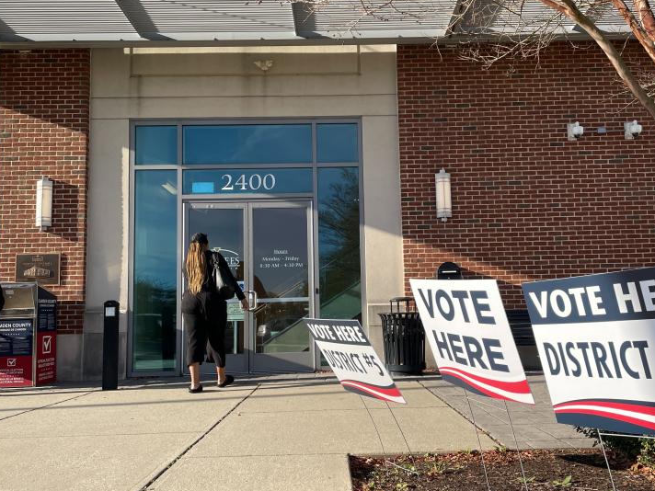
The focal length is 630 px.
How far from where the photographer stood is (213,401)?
6777 mm

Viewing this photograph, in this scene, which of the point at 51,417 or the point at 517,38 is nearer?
the point at 51,417

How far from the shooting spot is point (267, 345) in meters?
9.42

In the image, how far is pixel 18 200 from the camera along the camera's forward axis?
9.45 m

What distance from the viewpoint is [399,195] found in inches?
375

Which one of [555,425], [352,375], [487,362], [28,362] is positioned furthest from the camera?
[28,362]

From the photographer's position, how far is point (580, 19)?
13.1 ft

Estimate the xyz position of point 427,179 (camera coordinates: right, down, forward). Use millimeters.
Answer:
(1511, -995, 9440)

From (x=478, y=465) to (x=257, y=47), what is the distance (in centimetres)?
768

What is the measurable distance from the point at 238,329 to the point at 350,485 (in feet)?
20.0

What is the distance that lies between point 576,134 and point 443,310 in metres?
6.91

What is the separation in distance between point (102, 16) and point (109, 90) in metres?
1.33

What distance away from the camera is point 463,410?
584 centimetres

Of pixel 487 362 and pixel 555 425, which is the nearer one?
pixel 487 362

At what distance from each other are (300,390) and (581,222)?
4977 millimetres

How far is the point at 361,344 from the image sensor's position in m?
3.89

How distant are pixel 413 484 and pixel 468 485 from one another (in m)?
0.31

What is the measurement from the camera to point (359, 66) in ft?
32.1

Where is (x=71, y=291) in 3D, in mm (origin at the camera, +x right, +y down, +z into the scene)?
(-3758, 682, 9307)

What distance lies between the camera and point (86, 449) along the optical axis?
463 cm

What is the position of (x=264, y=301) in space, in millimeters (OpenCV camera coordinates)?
(-943, 835, 9435)

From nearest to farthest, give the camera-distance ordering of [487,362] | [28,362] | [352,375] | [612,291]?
[612,291] < [487,362] < [352,375] < [28,362]

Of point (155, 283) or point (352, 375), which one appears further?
point (155, 283)
